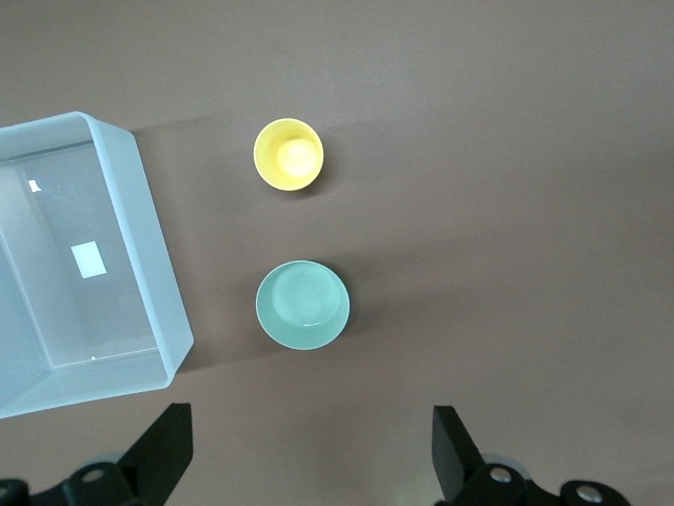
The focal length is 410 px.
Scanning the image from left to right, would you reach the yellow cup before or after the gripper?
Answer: before
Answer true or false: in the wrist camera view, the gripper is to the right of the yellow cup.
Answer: true
